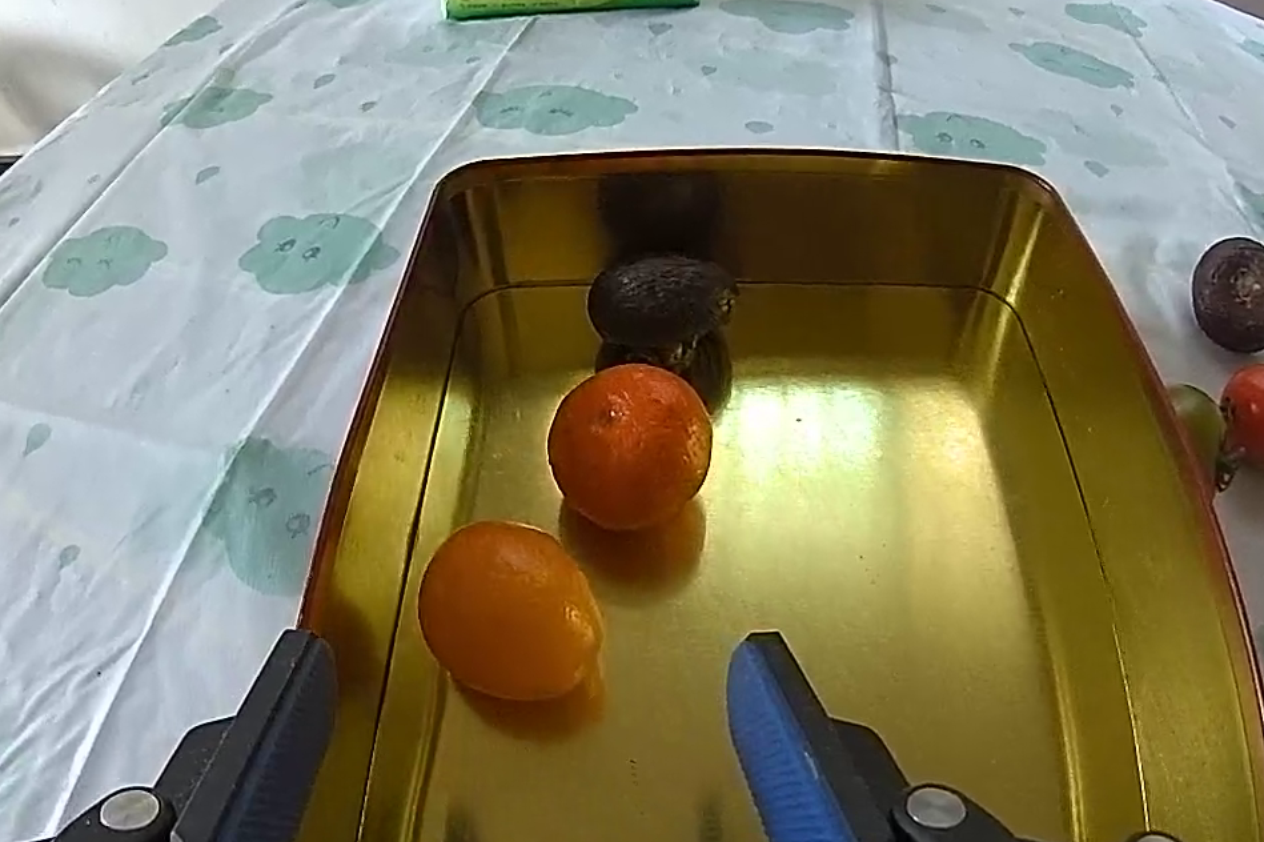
Set the gripper width for the orange at (510, 609): how wide is it? About 0.037 metres, judging by the image.
I want to know how far the gold tin at (1163, 546) is from the orange at (510, 609). I get 0.143 metres.
Can you tell how far the gold tin at (1163, 546) is from the camera? Roughly 0.138 metres.
How far away from the viewer does the orange at (510, 609) sit? It's roughly 0.159 metres from the lens.
